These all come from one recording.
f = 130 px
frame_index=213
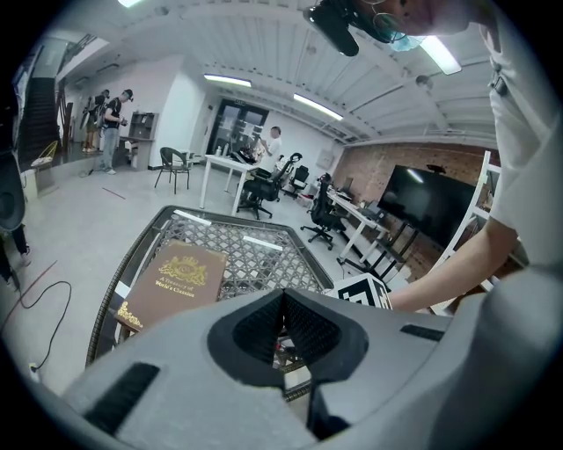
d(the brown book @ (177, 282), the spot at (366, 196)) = 3.44 m
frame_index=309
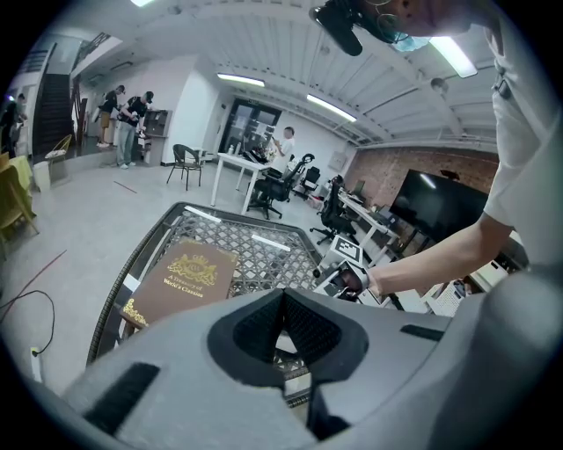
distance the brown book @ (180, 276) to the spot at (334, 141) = 5.38 m
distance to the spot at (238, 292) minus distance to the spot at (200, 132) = -2.73 m
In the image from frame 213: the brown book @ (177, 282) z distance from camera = 0.20 m
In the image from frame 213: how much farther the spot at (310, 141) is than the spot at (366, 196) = 1.52 m
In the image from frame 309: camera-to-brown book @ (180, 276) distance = 0.20 m
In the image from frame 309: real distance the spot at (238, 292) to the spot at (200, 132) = 4.49 m
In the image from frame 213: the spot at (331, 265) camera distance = 1.79 m
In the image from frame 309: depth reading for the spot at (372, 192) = 2.86 m
